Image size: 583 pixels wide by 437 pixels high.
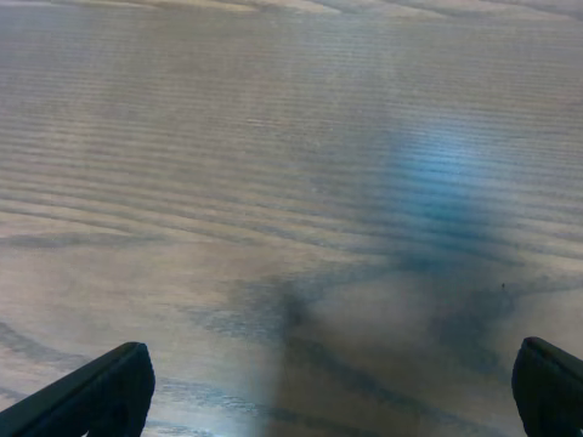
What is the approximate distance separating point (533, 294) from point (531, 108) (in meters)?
0.115

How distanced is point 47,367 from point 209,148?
13.8 centimetres

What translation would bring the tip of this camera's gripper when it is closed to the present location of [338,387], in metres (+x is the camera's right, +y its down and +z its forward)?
(0.014, 0.042, 0.080)

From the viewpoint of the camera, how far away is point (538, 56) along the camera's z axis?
9.46 inches

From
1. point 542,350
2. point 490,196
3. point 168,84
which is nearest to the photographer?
point 542,350

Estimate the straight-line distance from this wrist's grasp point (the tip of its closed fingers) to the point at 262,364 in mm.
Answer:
97

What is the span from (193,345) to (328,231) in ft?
0.284

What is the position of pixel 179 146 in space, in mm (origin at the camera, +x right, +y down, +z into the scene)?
(-67, -43, 244)

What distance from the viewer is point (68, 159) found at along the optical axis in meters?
0.250

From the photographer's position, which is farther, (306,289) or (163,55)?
(163,55)

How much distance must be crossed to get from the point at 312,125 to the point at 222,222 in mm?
79

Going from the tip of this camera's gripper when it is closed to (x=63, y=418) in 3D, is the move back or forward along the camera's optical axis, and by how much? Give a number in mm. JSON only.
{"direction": "back", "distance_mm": 26}

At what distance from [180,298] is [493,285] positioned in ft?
0.510

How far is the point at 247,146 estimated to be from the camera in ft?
0.781

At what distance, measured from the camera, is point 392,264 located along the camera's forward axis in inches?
7.70

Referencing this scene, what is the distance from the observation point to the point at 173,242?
0.217 meters

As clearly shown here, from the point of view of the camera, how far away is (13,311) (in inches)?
8.36

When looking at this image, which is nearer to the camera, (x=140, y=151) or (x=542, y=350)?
(x=542, y=350)

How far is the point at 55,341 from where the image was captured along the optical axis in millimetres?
202

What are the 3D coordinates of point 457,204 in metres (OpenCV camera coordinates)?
(0.089, -0.007, 0.204)

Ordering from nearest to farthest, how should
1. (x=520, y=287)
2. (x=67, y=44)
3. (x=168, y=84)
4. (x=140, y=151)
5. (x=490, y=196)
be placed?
(x=520, y=287) → (x=490, y=196) → (x=140, y=151) → (x=168, y=84) → (x=67, y=44)

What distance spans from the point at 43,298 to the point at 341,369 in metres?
0.157

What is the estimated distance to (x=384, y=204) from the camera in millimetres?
210

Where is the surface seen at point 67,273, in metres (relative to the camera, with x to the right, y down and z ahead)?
(-0.117, 0.029, 0.217)

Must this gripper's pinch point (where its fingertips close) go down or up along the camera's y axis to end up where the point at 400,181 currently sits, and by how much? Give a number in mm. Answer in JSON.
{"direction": "up", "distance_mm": 55}

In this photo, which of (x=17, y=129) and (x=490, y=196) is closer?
(x=490, y=196)

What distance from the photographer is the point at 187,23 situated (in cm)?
29.2
